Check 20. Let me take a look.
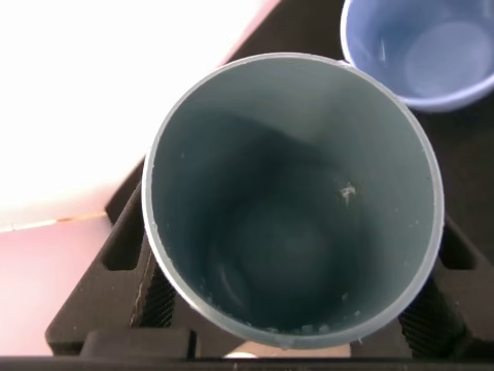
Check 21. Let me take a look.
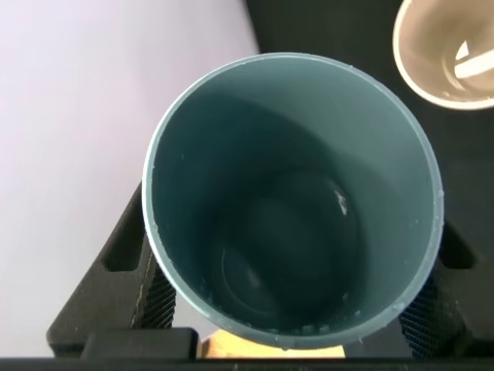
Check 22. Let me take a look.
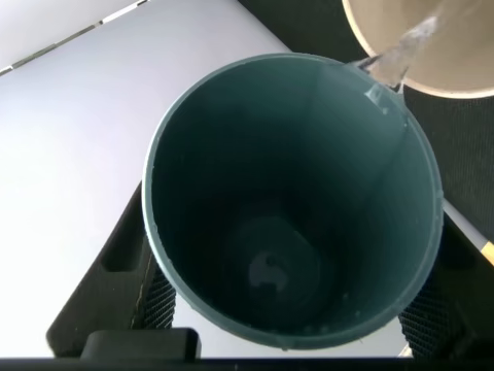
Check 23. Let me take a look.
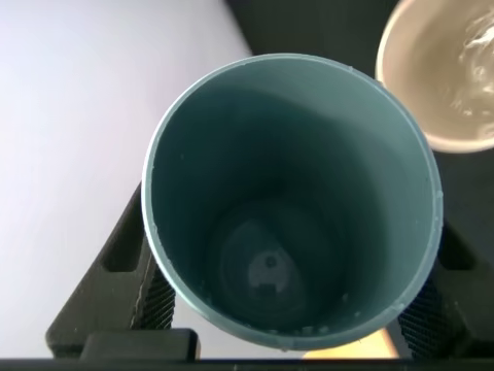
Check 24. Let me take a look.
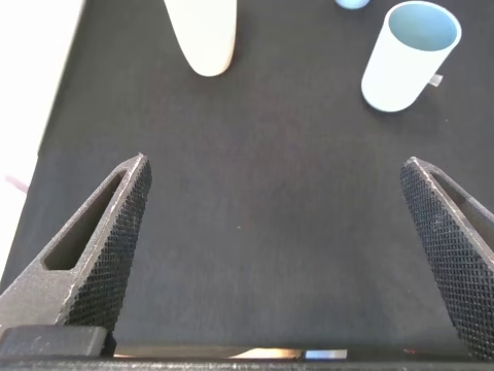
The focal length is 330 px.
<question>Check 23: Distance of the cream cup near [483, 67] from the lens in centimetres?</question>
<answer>21.7</answer>
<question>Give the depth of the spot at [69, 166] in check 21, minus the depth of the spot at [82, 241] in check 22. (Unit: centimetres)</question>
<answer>7.1</answer>
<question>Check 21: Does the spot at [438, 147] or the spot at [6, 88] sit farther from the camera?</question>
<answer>spot at [6, 88]</answer>
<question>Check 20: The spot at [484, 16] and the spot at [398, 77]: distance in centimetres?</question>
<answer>5.5</answer>
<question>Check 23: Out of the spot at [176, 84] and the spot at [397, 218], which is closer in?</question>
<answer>spot at [397, 218]</answer>
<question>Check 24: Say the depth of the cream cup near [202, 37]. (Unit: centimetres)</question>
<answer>36.7</answer>
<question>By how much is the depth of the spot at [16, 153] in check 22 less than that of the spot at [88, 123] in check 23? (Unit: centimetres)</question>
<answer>7.9</answer>
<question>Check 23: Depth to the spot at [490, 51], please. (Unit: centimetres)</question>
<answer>21.3</answer>
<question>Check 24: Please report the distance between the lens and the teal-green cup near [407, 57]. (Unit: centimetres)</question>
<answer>31.4</answer>
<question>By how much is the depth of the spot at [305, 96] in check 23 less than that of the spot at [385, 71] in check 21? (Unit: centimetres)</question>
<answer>19.8</answer>
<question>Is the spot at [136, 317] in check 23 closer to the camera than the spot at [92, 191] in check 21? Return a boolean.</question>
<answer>true</answer>
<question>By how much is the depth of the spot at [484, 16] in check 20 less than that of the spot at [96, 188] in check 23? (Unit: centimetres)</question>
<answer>19.4</answer>
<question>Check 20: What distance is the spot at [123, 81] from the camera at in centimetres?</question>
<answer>31.0</answer>
